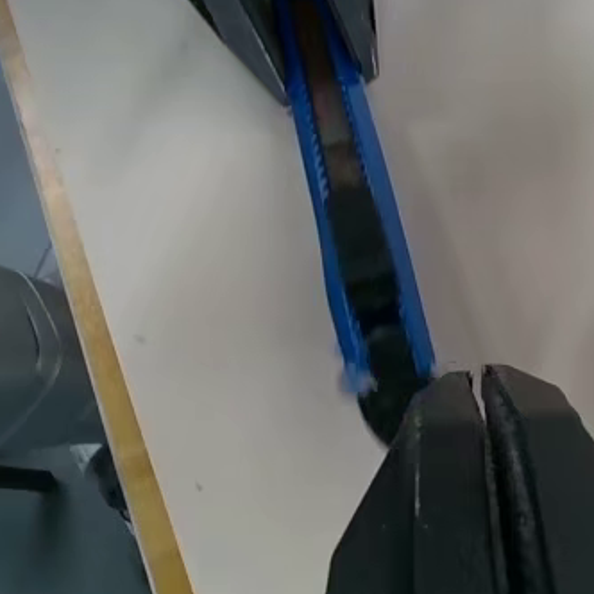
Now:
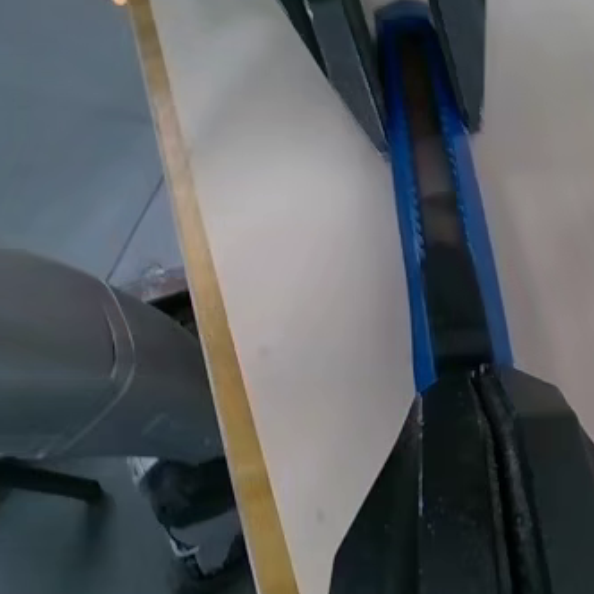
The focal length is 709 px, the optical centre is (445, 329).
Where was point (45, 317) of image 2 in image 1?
out of view
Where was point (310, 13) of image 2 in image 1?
moved
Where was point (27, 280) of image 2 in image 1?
out of view
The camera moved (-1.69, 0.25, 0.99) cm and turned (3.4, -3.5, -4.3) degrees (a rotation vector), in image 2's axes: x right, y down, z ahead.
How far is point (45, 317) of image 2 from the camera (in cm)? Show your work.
Match in image 1: out of view, so can't triangulate
Depth by eye ≈ 32.0 cm
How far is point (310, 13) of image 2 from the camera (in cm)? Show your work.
Match in image 1: it moved, so can't triangulate
Depth by eye ≈ 12.3 cm
